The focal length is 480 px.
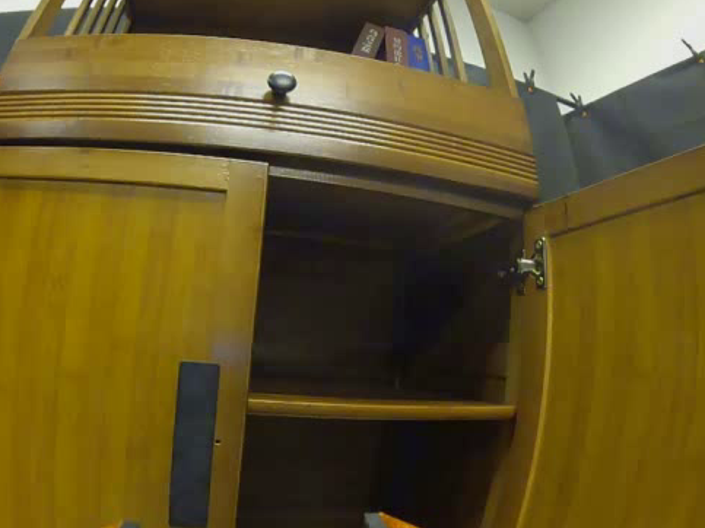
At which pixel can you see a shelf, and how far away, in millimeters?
(377, 407), 381 millimeters

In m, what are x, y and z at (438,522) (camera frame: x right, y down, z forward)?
(0.130, 0.366, 0.509)

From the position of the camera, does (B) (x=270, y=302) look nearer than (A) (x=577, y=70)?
Yes

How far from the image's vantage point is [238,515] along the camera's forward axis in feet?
2.084

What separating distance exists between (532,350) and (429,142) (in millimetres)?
240

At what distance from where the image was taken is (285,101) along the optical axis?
15.89 inches

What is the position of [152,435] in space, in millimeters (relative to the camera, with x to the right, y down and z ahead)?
(-149, 149, 310)

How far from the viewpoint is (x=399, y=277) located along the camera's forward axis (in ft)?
2.505

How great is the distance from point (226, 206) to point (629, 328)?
0.333 metres

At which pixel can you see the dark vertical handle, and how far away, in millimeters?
(194, 444), 291 millimeters

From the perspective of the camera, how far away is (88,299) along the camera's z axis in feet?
1.031

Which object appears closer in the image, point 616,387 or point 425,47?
point 616,387

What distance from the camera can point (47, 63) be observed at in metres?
0.349

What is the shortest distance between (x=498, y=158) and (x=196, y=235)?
305 mm

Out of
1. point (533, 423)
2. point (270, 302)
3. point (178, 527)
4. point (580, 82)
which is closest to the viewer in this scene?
point (178, 527)

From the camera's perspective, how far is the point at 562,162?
1240mm

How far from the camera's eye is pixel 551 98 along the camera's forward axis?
50.20 inches

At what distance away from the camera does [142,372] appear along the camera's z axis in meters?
0.317

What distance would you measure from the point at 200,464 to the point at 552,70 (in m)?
2.081

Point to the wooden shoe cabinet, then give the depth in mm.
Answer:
(253, 111), 392 mm
